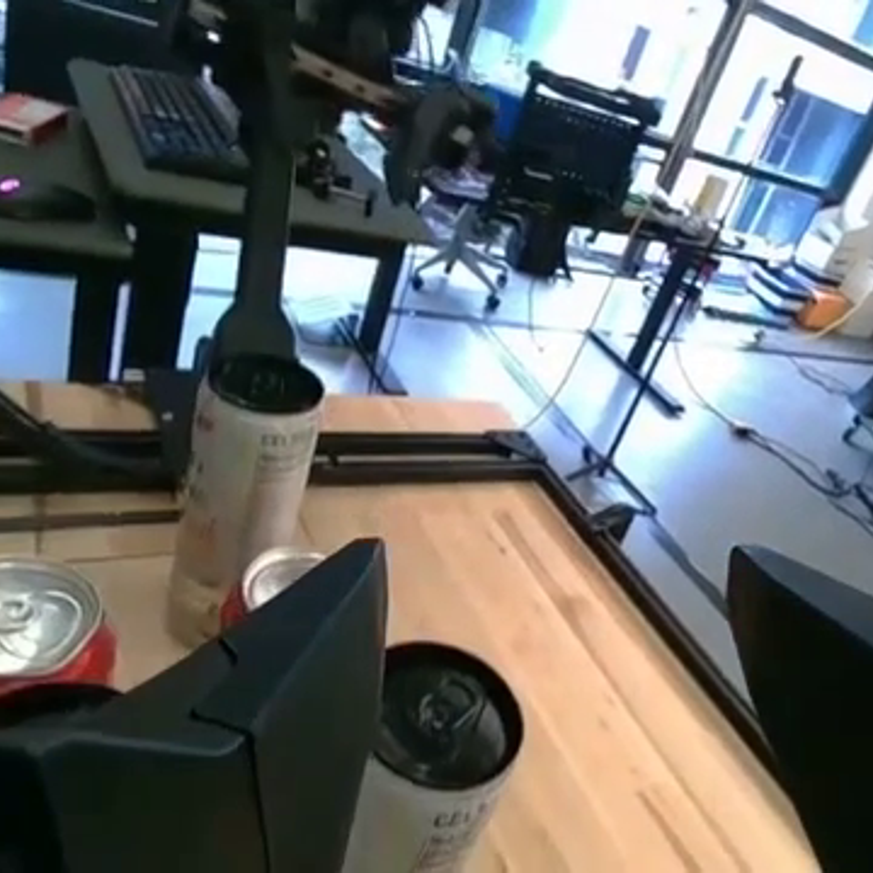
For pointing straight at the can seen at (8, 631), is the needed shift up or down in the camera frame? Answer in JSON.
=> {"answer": "down"}
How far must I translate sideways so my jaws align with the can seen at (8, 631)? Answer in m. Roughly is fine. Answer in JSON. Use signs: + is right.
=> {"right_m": -0.17}
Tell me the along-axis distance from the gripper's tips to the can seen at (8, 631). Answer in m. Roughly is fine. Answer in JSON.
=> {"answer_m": 0.12}
